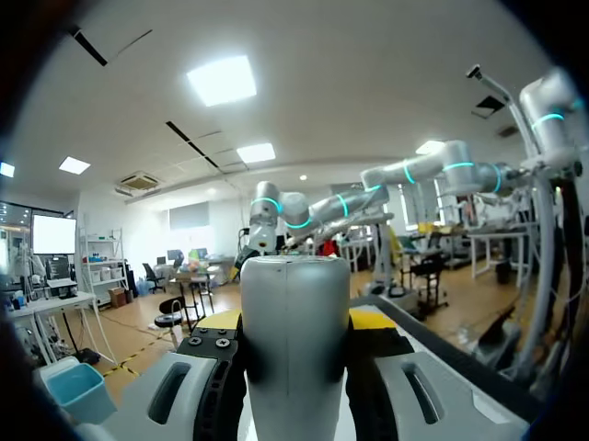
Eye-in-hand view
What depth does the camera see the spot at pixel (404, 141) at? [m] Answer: 3.15 m
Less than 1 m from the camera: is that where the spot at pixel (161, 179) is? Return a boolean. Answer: False
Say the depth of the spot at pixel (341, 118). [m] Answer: 2.43 m
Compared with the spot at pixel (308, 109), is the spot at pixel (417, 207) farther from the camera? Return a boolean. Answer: True
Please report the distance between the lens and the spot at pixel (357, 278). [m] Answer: 3.80 m
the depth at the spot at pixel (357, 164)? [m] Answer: 4.06 m
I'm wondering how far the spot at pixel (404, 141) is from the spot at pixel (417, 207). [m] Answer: 1.78 m
